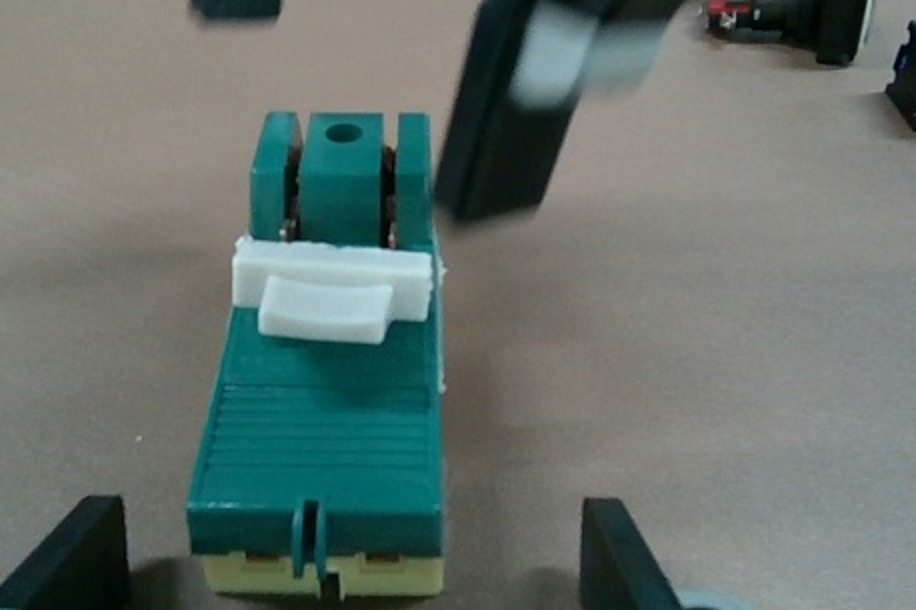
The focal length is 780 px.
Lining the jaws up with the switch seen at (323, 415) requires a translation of 0.00 m to the left and 0.04 m up.
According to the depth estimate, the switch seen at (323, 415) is 0.14 m from the camera.
